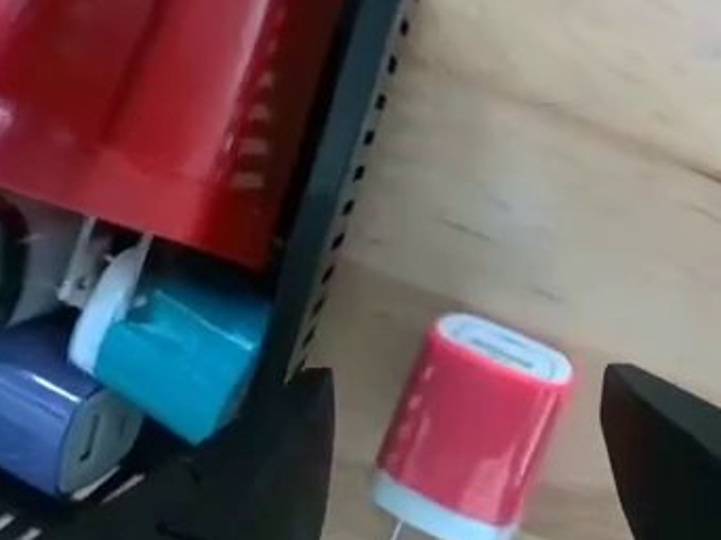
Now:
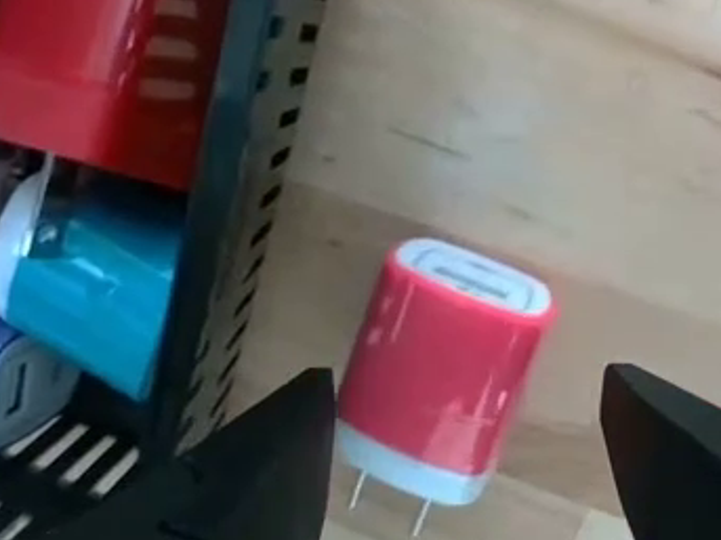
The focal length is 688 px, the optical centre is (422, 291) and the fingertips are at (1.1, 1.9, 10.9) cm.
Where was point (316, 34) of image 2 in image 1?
[373, 137]
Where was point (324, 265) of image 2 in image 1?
[371, 335]
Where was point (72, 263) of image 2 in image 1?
[155, 327]
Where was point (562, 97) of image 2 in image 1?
[582, 195]
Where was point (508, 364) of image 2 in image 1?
[533, 425]
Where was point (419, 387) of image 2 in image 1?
[453, 445]
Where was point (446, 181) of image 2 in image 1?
[482, 265]
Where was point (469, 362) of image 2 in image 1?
[498, 423]
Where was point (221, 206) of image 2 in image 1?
[307, 281]
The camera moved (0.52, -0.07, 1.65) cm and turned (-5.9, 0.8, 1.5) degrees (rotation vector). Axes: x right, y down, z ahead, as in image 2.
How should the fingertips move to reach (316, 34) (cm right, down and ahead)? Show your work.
Match in image 1: (373, 137)
Lens distortion: small
Without the rotation = (373, 137) rotated by (5.9, -0.8, -1.5) degrees = (357, 62)
Shift in x = 357 - 316 = 41 px
Pixels from centre = 357 - 422 = -65 px
Depth = (focal length * move right - pixels from centre * move ahead) / shift = (688 * 0.52 - (-65) * 1.65) / 41 = (357.76 - (-107.25)) / 41 = 465.01 / 41 = 11.3 cm
Right of the camera = (x - centre x) * depth / focal length = (316 - 422) * 11.3 / 688 = -1.7 cm
Down from the camera = (y - centre y) * depth / focal length = (34 - 291) * 11.3 / 688 = -4.2 cm
Offset = (right, down, depth) - fingertips = (-1.7, -4.2, 11.3) - (1.1, 1.9, 10.9) = (-2.8, -6.1, 0.4) cm
Is that point where the fingertips would close? no
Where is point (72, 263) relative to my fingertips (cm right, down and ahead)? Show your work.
Match in image 1: (155, 327)
Lens distortion: small
Without the rotation = (155, 327) rotated by (5.9, -0.8, -1.5) degrees = (144, 263)
Shift in x = 144 - 72 = 72 px
Pixels from centre = 144 - 422 = -278 px
Depth = (focal length * move right - pixels from centre * move ahead) / shift = (688 * 0.52 - (-278) * 1.65) / 72 = (357.76 - (-458.7)) / 72 = 816.46 / 72 = 11.3 cm
Right of the camera = (x - centre x) * depth / focal length = (72 - 422) * 11.3 / 688 = -5.7 cm
Down from the camera = (y - centre y) * depth / focal length = (263 - 291) * 11.3 / 688 = -0.5 cm
Offset = (right, down, depth) - fingertips = (-5.7, -0.5, 11.3) - (1.1, 1.9, 10.9) = (-6.8, -2.4, 0.4) cm
Is that point where the fingertips would close? no
